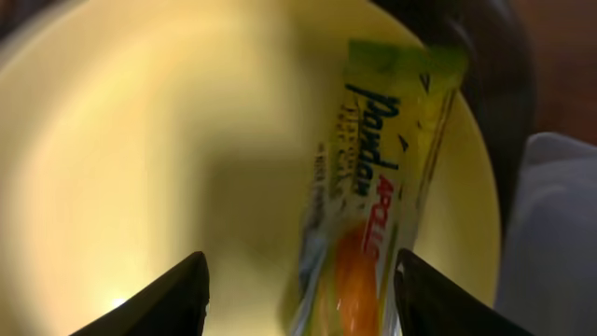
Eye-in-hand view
finger-to-yellow plate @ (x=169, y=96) gap: 8.0 cm
